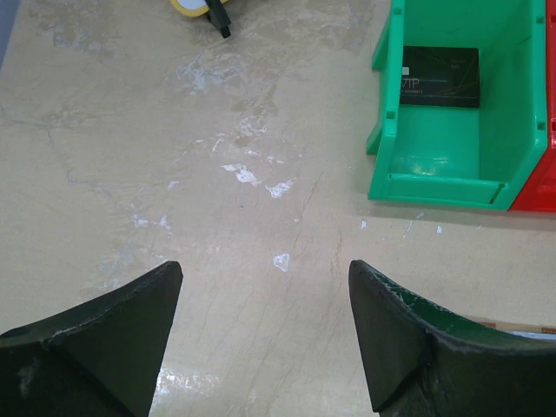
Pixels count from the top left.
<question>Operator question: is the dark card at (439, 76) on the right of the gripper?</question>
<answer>yep</answer>
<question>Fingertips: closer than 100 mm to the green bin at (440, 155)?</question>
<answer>nope</answer>
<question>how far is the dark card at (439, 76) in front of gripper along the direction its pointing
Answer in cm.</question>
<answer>around 24.3 cm</answer>
